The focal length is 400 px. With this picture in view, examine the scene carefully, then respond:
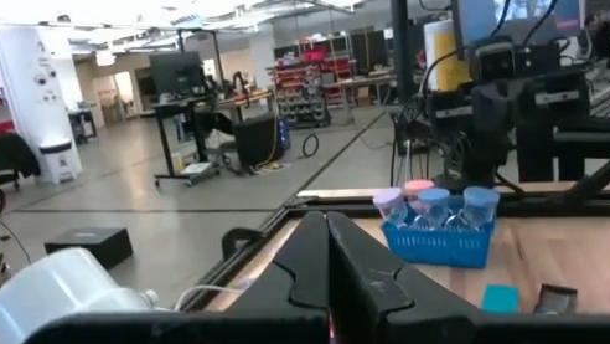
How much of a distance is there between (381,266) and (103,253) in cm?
301.9

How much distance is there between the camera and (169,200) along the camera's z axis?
393.2 centimetres

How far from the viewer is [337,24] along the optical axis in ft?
17.437

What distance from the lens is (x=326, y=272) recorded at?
73 millimetres

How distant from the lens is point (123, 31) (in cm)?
533.4

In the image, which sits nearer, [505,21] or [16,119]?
[505,21]

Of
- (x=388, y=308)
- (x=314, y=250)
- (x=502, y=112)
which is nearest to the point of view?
(x=388, y=308)

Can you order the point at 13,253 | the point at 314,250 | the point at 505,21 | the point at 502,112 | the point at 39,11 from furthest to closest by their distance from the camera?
the point at 39,11, the point at 13,253, the point at 505,21, the point at 502,112, the point at 314,250

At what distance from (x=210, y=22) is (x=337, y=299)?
5809 millimetres

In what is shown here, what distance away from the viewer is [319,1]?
5109mm

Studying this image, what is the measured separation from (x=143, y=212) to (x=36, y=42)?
2.644m

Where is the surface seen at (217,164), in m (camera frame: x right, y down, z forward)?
(-1.025, -0.088, 4.665)

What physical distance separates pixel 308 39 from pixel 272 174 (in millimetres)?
2123

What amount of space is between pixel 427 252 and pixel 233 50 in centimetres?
537.1

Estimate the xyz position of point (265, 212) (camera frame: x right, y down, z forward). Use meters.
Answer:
(-0.315, 0.324, 3.213)

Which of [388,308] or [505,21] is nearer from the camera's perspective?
[388,308]

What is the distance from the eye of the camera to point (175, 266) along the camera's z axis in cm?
256.1

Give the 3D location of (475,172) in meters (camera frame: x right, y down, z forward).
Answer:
(0.288, 0.000, 0.687)

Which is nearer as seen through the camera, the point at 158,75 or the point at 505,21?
the point at 505,21

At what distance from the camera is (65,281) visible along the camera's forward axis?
12.03 inches

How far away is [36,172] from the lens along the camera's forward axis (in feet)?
15.243

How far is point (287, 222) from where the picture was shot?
0.810 metres

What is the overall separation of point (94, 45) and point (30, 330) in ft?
19.588
